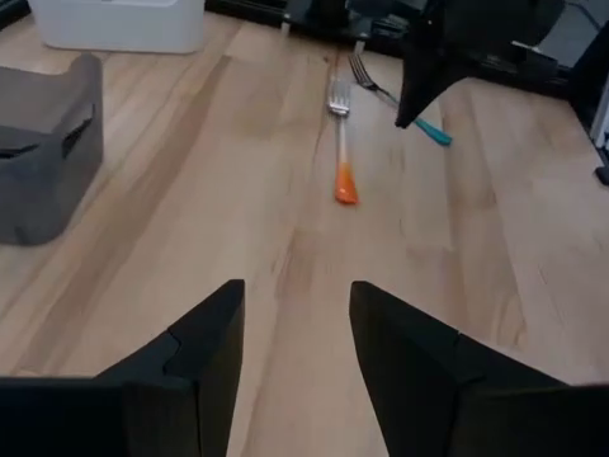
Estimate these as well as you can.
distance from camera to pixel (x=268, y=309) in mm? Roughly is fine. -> 281
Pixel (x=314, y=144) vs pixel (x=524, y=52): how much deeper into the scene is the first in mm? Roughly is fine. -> 74
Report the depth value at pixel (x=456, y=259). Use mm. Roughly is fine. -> 352
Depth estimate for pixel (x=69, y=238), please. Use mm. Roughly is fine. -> 282
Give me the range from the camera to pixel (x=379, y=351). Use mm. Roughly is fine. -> 87
